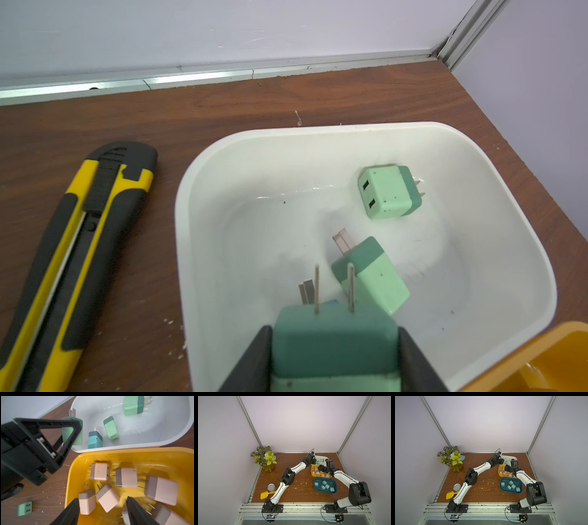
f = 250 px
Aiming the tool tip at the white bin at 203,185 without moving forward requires 7 cm left and 2 cm up.
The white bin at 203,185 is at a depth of 14 cm.
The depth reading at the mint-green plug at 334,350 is 7 cm.
